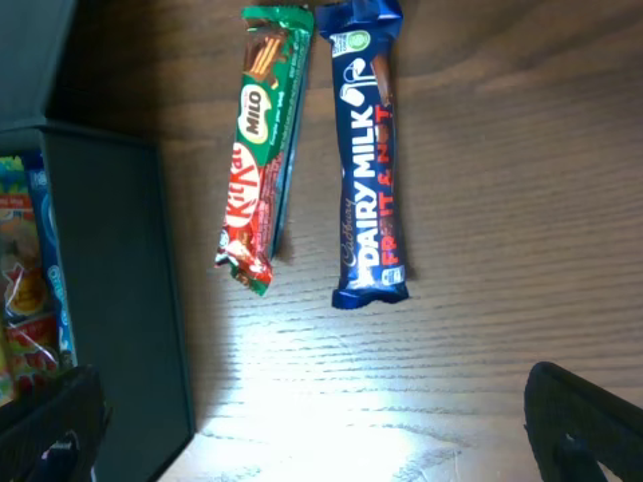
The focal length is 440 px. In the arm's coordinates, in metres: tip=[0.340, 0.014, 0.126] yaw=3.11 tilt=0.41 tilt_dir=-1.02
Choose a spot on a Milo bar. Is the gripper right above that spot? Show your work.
Milo bar: at (279, 24)
Going straight down, the gripper lands at: (367, 289)
Gap right in the image ≈ -0.044 m
Gap up in the image ≈ 0.127 m
Image right, in the arm's axes = (cos(yaw), sin(yaw)) = (cos(3.11), sin(3.11)) = (-1.000, 0.032)
Image up, in the arm's axes = (-sin(yaw), cos(yaw)) = (-0.032, -1.000)
Move = gap right × image right + gap up × image up = -0.044 × (-1.000, 0.032) + 0.127 × (-0.032, -1.000) = (0.040, -0.128) m
New position = tip + move = (0.340, 0.014) + (0.040, -0.128) = (0.380, -0.114) m
Length of the move = √(0.040² + (-0.128)²) = 0.134 m
Lined up (within 0.02 m)? 0.134 ≥ 0.02, so no
